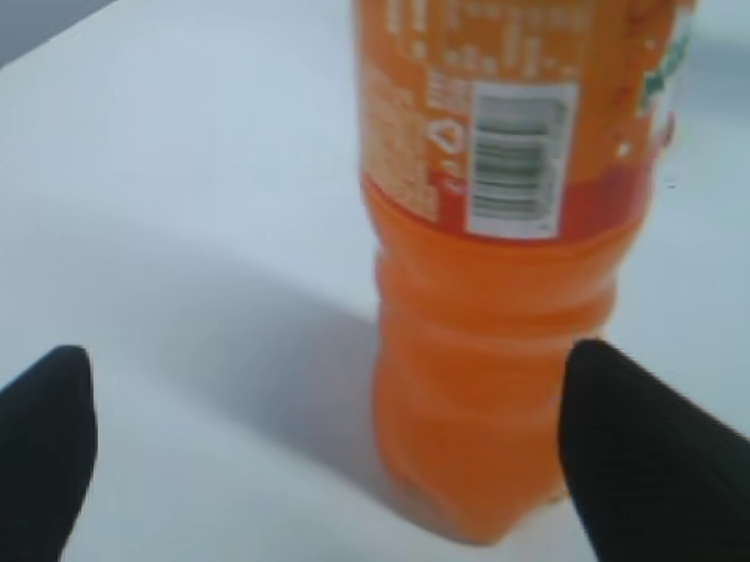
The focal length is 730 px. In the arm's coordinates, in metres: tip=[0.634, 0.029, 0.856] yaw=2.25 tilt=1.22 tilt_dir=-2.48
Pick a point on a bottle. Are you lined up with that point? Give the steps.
Bottle: pixel (489, 355)
Where the gripper would land if lowered vertically: below the image
Gap right in the image ≈ 0.037 m
Gap up in the image ≈ 0.030 m
Image right, in the arm's axes = (cos(yaw), sin(yaw)) = (cos(2.25), sin(2.25)) = (-0.628, 0.778)
Image up, in the arm's axes = (-sin(yaw), cos(yaw)) = (-0.778, -0.628)
Move = gap right × image right + gap up × image up = 0.037 × (-0.628, 0.778) + 0.030 × (-0.778, -0.628) = (-0.047, 0.010) m
Goal = tip + move = (0.634, 0.029) + (-0.047, 0.010) = (0.587, 0.039) m
Distance to move = √((-0.047)² + 0.010²) = 0.048 m
Lined up (within 0.02 m)? 0.048 ≥ 0.02, so no
